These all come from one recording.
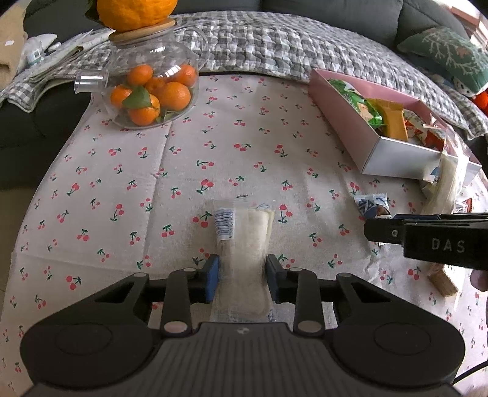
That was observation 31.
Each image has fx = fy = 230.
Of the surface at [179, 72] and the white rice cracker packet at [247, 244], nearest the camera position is the white rice cracker packet at [247, 244].
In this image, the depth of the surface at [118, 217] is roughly 18.4 cm.
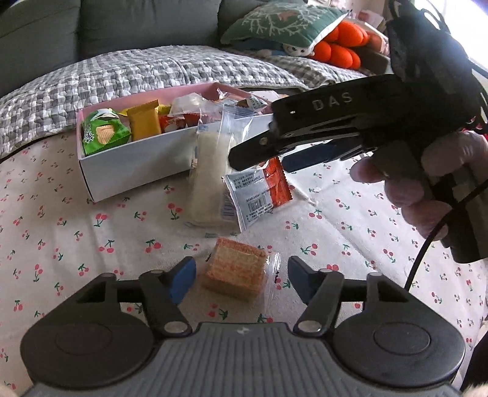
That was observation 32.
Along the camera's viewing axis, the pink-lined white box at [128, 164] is 18.1 cm out.
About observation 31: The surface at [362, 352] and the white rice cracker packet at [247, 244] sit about 10.8 cm from each other.
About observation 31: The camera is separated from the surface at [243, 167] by 22.4 cm.
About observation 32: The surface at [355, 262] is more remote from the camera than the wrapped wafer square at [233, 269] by 4.5 cm.
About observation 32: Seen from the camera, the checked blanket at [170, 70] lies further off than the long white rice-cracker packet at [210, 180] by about 17.8 cm.
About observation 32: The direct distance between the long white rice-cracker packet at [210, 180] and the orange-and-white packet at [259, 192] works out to 4.6 cm.
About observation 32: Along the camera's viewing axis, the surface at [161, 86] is 34.7 cm out.
